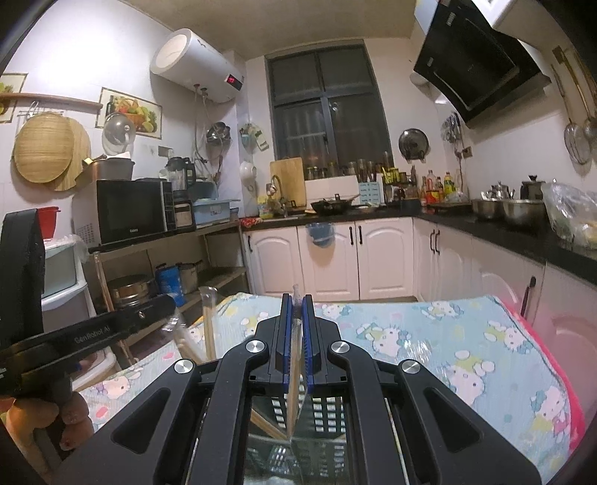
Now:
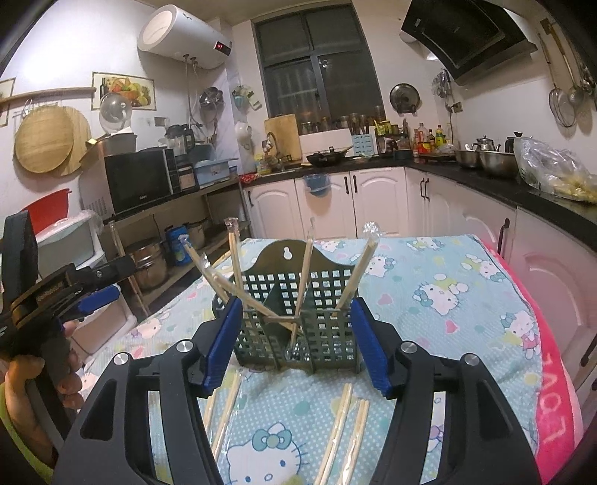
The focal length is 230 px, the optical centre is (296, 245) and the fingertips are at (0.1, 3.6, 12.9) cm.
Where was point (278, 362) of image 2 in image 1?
[260, 468]
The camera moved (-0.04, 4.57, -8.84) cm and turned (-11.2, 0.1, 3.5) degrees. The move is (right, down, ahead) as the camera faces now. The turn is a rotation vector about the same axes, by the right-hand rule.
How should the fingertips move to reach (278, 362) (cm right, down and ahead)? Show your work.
In image 1: (260, 468)
Lens distortion: too large to triangulate
Estimated depth ≈ 28.5 cm
Right of the camera ≈ -2.5 cm
Down from the camera ≈ 16.1 cm
Offset = (right, down, depth) − fingertips = (-2.5, 16.1, 28.5) − (0.1, 3.6, 12.9) = (-2.6, 12.5, 15.6) cm
Would the fingertips close on that exact spot? no
